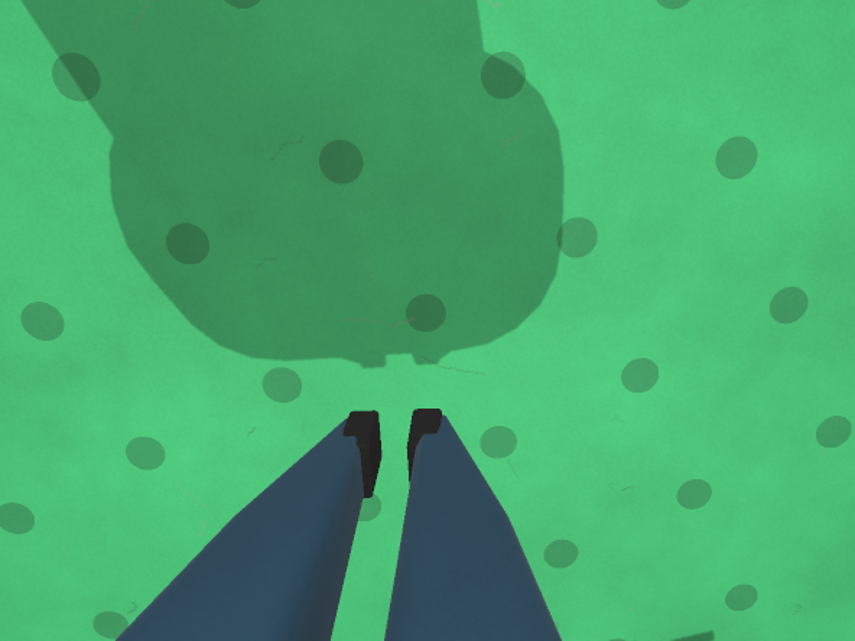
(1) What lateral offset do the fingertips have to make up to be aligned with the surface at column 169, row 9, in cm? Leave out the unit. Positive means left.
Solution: 5.8
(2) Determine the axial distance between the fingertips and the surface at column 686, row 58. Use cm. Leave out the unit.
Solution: 3.9
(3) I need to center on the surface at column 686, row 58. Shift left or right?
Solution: right
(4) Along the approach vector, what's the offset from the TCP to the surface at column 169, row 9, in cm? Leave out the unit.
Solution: 3.3
